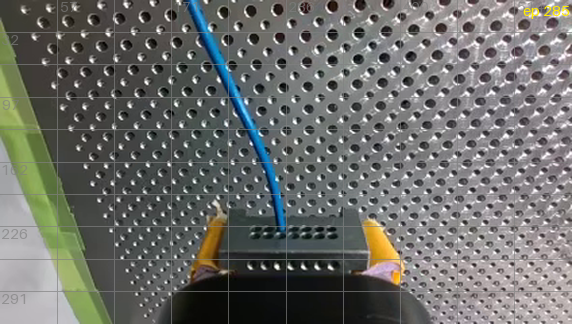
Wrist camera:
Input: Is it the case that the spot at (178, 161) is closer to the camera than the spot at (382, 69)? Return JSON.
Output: {"result": false}
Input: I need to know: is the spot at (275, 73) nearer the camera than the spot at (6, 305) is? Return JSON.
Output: {"result": true}
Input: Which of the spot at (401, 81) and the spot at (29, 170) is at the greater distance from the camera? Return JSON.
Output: {"result": "spot at (29, 170)"}
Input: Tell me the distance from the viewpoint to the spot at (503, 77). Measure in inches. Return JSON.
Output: {"result_in": 12.7}
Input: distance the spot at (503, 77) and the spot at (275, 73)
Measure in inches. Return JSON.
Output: {"result_in": 7.1}
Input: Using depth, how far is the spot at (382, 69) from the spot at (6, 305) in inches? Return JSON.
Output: {"result_in": 21.1}
